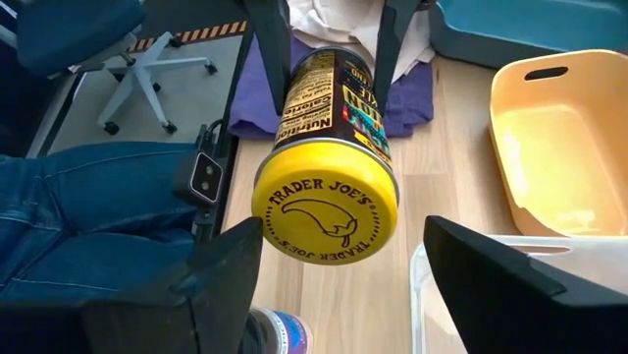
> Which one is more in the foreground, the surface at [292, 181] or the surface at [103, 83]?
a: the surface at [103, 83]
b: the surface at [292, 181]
b
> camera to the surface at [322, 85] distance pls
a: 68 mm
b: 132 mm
b
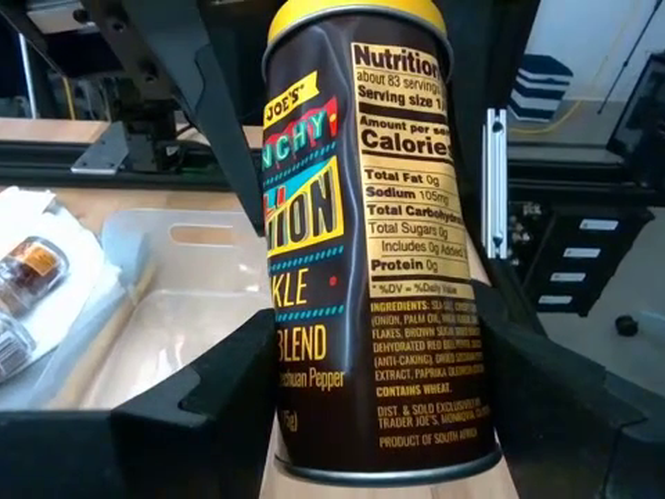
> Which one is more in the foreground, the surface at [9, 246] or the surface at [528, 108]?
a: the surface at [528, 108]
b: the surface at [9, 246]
b
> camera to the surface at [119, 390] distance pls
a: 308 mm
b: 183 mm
a
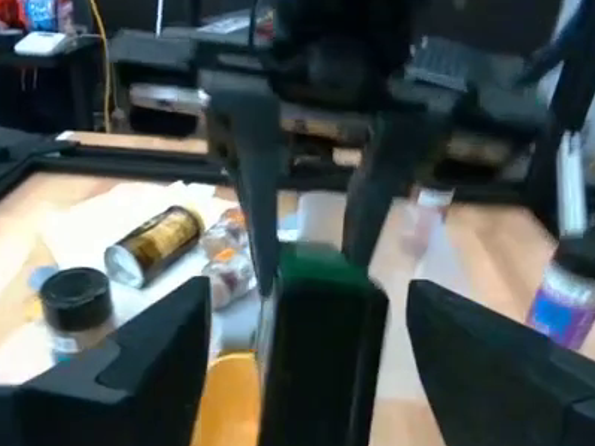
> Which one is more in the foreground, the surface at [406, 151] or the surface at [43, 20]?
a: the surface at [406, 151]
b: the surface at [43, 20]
a
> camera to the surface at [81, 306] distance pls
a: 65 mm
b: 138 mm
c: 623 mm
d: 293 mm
d
